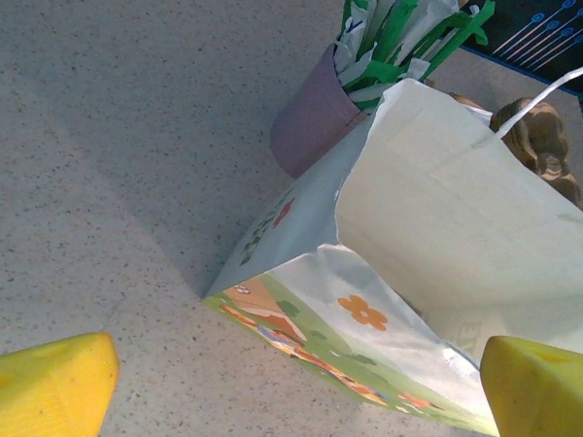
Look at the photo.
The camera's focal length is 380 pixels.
**Question:** depth of point column 143, row 249
Report lengths in m. Just the number.
**Answer:** 0.372

**Question:** Is point column 134, row 67 more remote from the camera than point column 465, row 304? (Y/N)
**Answer:** Y

**Question:** Using depth, how far is point column 465, row 304 from point column 13, row 72? Report lengths in m. Just the number.
**Answer:** 0.495

**Question:** How far from point column 428, row 362 is point column 134, row 67? Report lengths in m. Just the number.
**Answer:** 0.415

